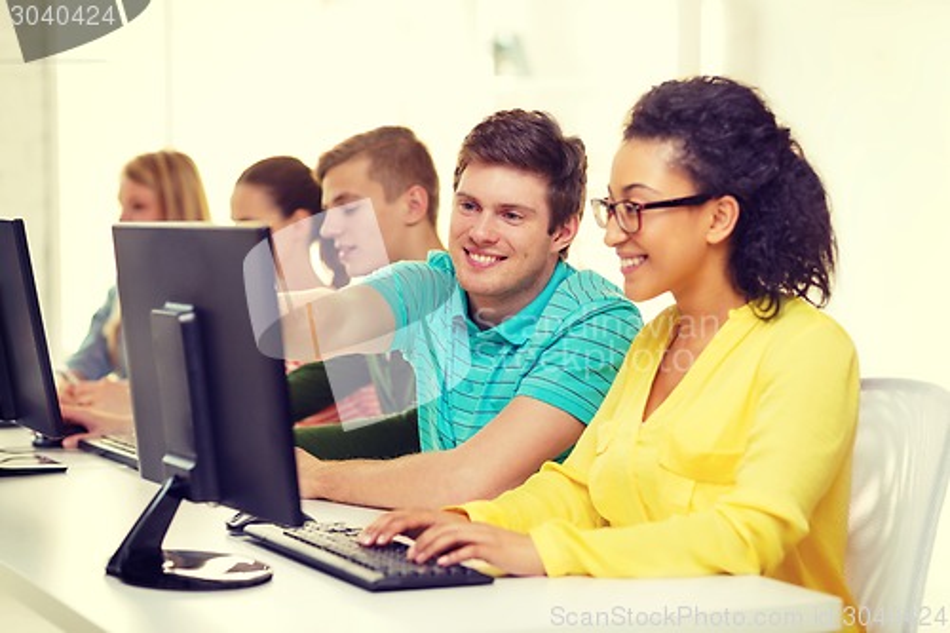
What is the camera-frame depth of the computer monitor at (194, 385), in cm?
224.4
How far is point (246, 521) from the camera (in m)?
2.477
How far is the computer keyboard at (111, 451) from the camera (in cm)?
308.5
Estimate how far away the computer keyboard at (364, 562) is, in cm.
226.9
